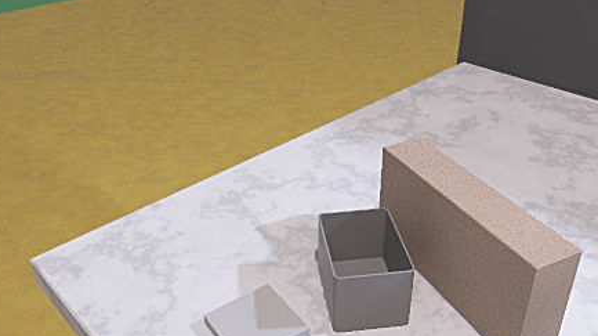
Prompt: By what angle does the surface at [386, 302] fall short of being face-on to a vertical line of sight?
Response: 90°

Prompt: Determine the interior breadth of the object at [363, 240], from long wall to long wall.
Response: 6 centimetres

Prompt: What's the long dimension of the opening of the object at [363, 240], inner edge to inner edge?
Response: 8 centimetres

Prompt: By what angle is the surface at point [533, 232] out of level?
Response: 0°

